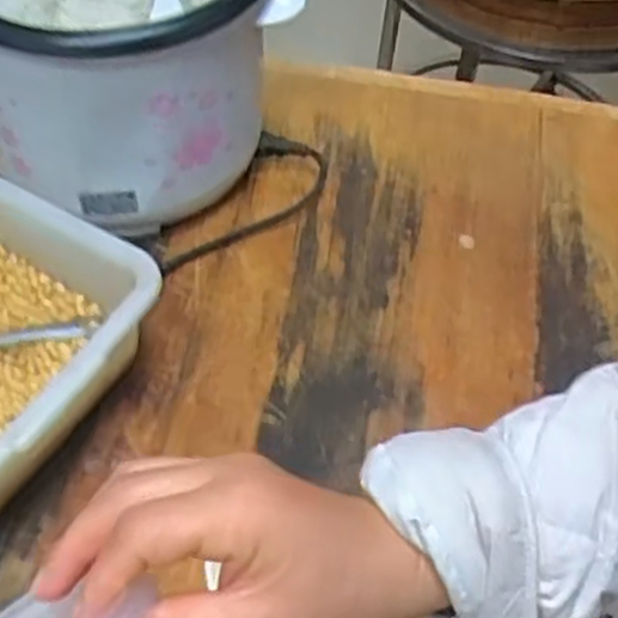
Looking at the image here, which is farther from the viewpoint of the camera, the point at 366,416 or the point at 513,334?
the point at 513,334

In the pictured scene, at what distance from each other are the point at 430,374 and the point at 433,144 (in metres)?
0.268

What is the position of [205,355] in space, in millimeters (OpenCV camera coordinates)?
(-87, 38, 747)

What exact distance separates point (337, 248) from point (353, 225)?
0.117 feet

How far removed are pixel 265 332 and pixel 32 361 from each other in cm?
19.4

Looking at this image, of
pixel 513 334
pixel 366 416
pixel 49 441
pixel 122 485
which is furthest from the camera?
pixel 513 334

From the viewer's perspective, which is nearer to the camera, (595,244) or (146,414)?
(146,414)

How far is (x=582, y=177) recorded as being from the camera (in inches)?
34.87

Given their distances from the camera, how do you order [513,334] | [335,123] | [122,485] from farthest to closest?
[335,123]
[513,334]
[122,485]

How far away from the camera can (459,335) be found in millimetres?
766

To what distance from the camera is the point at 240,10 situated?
2.204 ft

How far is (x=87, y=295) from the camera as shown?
28.64 inches

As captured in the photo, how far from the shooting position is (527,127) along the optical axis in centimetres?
94.1

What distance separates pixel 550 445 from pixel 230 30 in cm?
45.0

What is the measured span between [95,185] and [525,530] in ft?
1.793

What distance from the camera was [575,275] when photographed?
828 millimetres

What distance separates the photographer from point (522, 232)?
83.3 cm

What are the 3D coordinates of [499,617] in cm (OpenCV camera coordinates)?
(6.8, 11.1, 33.9)

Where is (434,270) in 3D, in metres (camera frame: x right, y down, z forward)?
(0.108, -0.034, 0.791)

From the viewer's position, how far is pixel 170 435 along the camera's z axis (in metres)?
0.703

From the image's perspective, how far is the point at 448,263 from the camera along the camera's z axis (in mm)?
803

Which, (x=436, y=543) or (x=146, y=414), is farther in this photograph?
(x=146, y=414)

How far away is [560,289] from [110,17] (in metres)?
0.472
